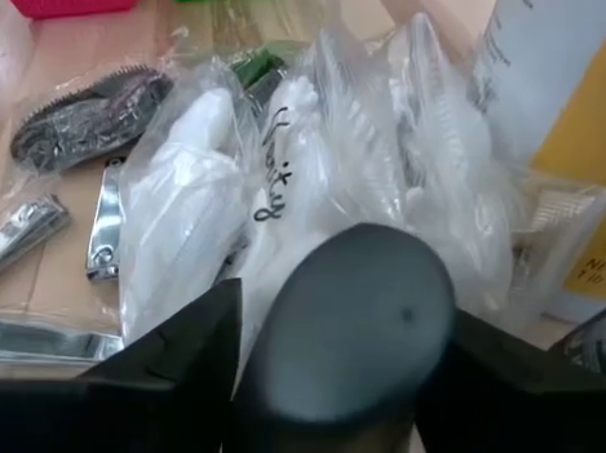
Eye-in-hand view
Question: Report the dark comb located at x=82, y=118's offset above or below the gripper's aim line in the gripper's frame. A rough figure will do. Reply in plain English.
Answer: In the wrist camera image, the vertical offset of the dark comb located at x=82, y=118 from the gripper's pointing line is 27 millimeters up.

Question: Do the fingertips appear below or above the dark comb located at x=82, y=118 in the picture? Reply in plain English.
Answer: The fingertips appear below the dark comb located at x=82, y=118 in the picture.

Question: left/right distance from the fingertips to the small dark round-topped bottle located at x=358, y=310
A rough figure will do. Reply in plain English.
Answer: Measured sideways from the fingers, the position of the small dark round-topped bottle located at x=358, y=310 is 4 millimeters to the right.

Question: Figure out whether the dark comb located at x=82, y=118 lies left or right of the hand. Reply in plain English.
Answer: With the gripper as reference, the dark comb located at x=82, y=118 sits to the left.

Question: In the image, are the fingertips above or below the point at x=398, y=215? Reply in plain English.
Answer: The fingertips appear below the point at x=398, y=215 in the image.

